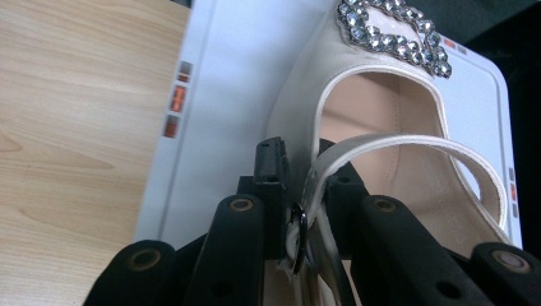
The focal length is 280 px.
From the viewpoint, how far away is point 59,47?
0.26 metres

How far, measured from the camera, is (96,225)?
0.25 meters

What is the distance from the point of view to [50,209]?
0.775 ft

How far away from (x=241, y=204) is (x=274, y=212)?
0.033 feet

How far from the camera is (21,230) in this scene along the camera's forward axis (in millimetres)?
227

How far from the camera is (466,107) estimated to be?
0.20 metres

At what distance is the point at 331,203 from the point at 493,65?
9.08 inches

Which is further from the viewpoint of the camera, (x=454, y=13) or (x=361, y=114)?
(x=454, y=13)

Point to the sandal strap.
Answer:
[356, 149]

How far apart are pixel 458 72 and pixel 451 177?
0.12 metres

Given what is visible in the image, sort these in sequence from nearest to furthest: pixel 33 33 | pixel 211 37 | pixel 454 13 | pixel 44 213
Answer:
pixel 211 37, pixel 44 213, pixel 33 33, pixel 454 13

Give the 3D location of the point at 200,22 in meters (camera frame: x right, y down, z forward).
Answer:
(-0.035, -0.066, 0.139)

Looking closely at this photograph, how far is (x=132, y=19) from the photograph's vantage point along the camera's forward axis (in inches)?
11.44

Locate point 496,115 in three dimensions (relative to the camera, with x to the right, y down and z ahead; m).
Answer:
(0.172, -0.029, 0.209)

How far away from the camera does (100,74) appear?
0.885 feet

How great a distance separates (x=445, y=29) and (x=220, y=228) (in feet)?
5.84

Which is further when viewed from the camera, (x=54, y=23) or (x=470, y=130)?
(x=54, y=23)

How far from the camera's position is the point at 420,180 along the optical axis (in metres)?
0.15
